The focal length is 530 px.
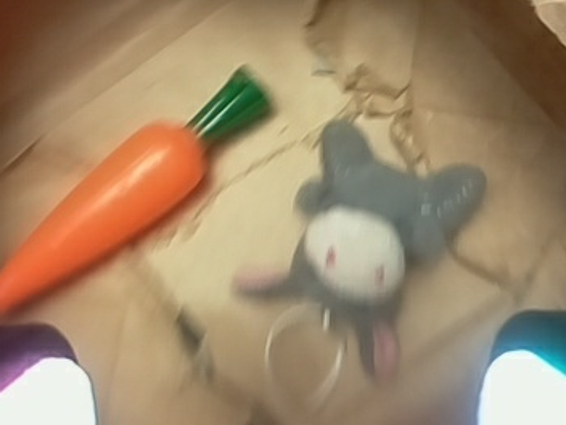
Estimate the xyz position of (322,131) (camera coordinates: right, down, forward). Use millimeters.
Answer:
(14, -29, 188)

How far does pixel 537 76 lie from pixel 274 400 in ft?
0.499

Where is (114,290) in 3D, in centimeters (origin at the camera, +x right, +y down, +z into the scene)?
(-6.3, 2.9, 19.9)

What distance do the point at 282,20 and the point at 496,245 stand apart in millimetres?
118

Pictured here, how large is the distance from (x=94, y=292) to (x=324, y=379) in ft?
0.297

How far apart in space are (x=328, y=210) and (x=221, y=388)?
0.078 meters

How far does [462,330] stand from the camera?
191 mm

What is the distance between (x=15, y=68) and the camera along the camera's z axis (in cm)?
20.0

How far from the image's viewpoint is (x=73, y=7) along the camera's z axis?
7.86 inches

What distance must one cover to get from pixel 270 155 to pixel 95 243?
7.2cm

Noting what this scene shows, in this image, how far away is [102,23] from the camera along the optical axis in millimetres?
205

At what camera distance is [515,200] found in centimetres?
19.3

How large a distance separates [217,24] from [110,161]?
7.1cm

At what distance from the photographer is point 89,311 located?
19.8 cm

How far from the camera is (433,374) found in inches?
7.48

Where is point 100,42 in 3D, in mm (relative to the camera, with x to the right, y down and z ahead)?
(-73, -68, 206)

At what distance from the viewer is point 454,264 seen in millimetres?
193

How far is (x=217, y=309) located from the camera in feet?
0.646
